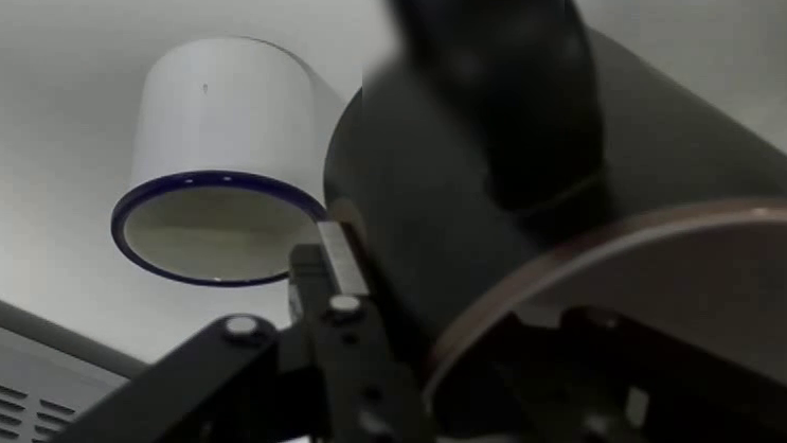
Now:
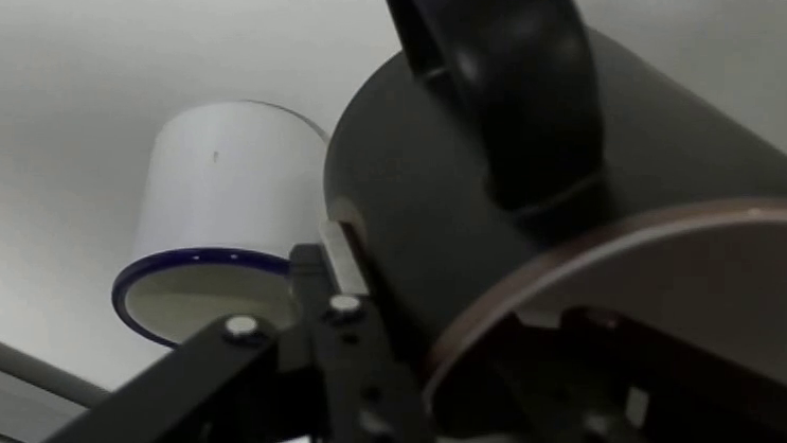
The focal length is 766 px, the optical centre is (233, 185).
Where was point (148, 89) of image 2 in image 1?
[138, 28]
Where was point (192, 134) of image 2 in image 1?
[182, 69]
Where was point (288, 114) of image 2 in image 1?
[274, 49]
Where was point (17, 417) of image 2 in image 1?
[18, 370]
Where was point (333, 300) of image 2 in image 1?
on the gripper
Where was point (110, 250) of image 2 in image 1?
[104, 197]
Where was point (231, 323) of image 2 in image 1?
on the gripper
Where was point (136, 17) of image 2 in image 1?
out of view
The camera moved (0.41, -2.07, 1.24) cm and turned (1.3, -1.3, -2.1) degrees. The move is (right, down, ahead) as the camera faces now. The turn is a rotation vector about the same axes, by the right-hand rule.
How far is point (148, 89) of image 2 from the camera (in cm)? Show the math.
Match in image 1: (138, 28)
Lens distortion: small
Without the rotation = (138, 28) rotated by (-1.3, 1.3, 2.1) degrees = (161, 43)
Shift in y = 43 - 89 = -46 px
Pixels from centre = 43 - 185 = -142 px
Depth = (focal length * move down - pixels from centre * move ahead) / shift = (766 * (-2.07) - (-142) * 1.24) / (-46) = (-1585.62 - (-176.08)) / (-46) = -1409.54 / (-46) = 30.6 cm
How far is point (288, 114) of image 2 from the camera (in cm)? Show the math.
Match in image 1: (274, 49)
Lens distortion: small
Without the rotation = (274, 49) rotated by (-1.3, 1.3, 2.1) degrees = (296, 69)
Shift in y = 69 - 114 = -45 px
Pixels from centre = 69 - 185 = -116 px
Depth = (focal length * move down - pixels from centre * move ahead) / shift = (766 * (-2.07) - (-116) * 1.24) / (-45) = (-1585.62 - (-143.84)) / (-45) = -1441.78 / (-45) = 32.0 cm
